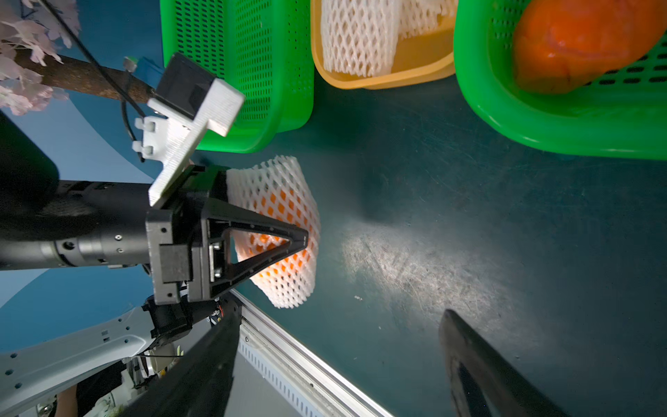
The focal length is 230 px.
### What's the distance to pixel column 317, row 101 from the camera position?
32.9 cm

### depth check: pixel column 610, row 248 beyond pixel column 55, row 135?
nope

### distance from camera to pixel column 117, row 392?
116.8 cm

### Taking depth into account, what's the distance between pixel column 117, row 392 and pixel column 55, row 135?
130.0 cm

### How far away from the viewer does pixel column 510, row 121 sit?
13.2 cm

